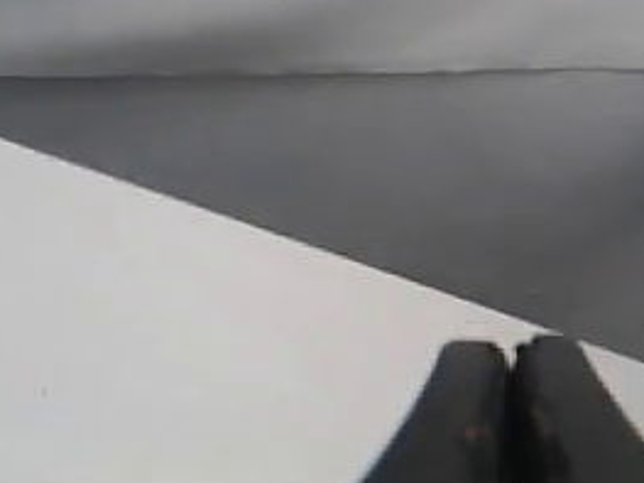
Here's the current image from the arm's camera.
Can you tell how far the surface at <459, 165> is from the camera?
1.194 meters from the camera.

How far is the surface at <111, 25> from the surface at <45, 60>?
That's roughly 0.061 meters.

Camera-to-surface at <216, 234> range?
Depth: 0.745 meters.

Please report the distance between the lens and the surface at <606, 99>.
It's about 1.182 meters away.

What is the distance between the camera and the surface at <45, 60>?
The depth is 1.044 meters.

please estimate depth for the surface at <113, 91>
1.084 meters.

